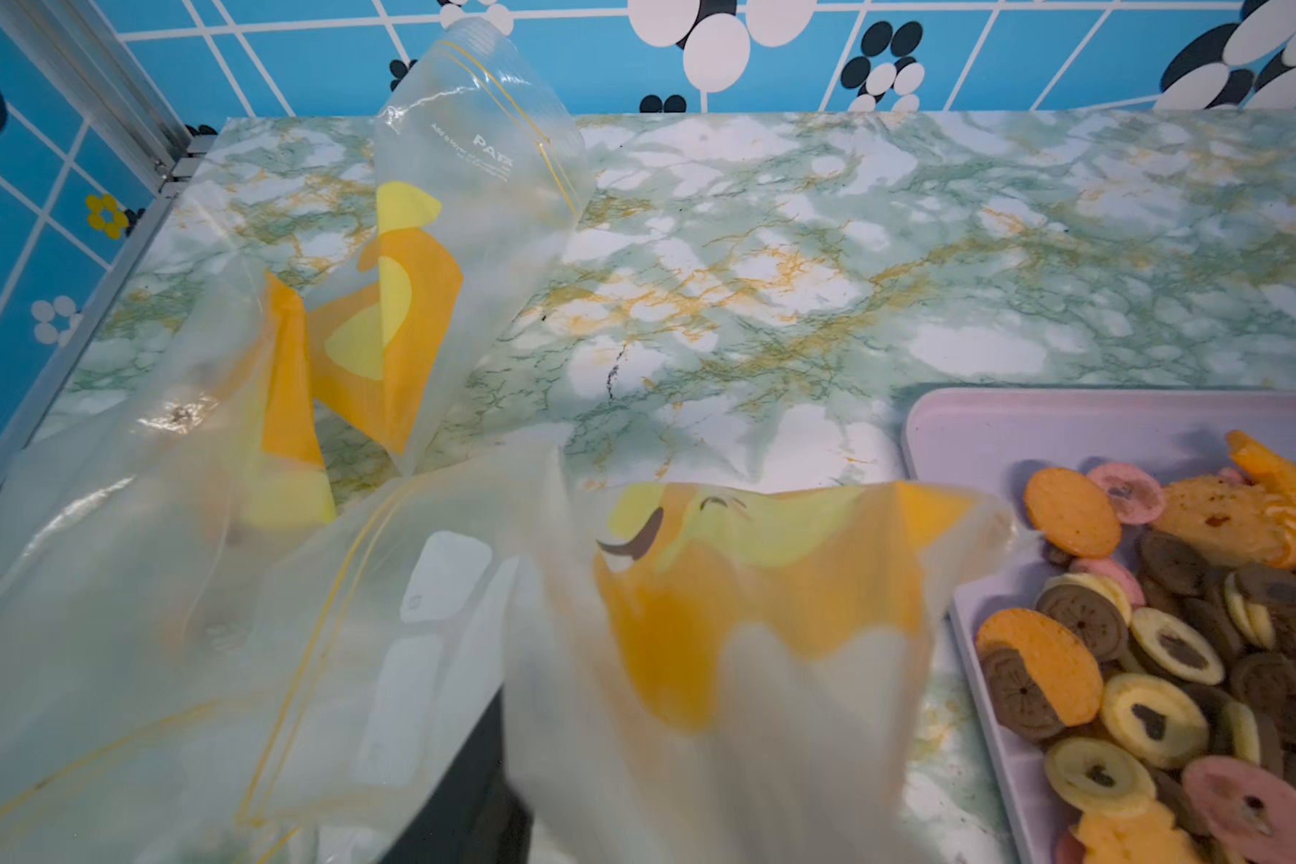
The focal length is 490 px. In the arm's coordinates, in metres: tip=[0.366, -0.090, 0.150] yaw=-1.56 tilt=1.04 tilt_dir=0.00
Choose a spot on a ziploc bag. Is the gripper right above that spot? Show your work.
Ziploc bag: pixel (486, 185)
Spot straight below the gripper: (615, 713)
Error right in the picture ≈ -0.075 m
Error up in the picture ≈ 0.230 m
Picture right, in the arm's axes = (cos(yaw), sin(yaw)) = (cos(-1.56), sin(-1.56)) = (0.011, -1.000)
Picture up, in the arm's axes = (-sin(yaw), cos(yaw)) = (1.000, 0.011)
Move = error right · picture right + error up · picture up = -0.075 · (0.011, -1.000) + 0.230 · (1.000, 0.011) = (0.229, 0.078) m
New position = tip + move = (0.366, -0.090) + (0.229, 0.078) = (0.595, -0.012) m
Distance to move = √(0.229² + 0.078²) = 0.242 m
Lined up (within 0.02 m)? 0.242 ≥ 0.02, so no
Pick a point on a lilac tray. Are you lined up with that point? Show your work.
Lilac tray: pixel (979, 436)
Spot straight below the gripper: (615, 713)
Error right in the picture ≈ 0.203 m
Error up in the picture ≈ 0.126 m
Picture right, in the arm's axes = (cos(yaw), sin(yaw)) = (cos(-1.56), sin(-1.56)) = (0.011, -1.000)
Picture up, in the arm's axes = (-sin(yaw), cos(yaw)) = (1.000, 0.011)
Move = error right · picture right + error up · picture up = 0.203 · (0.011, -1.000) + 0.126 · (1.000, 0.011) = (0.128, -0.202) m
New position = tip + move = (0.366, -0.090) + (0.128, -0.202) = (0.494, -0.292) m
Distance to move = √(0.128² + (-0.202)²) = 0.239 m
Lined up (within 0.02 m)? 0.239 ≥ 0.02, so no
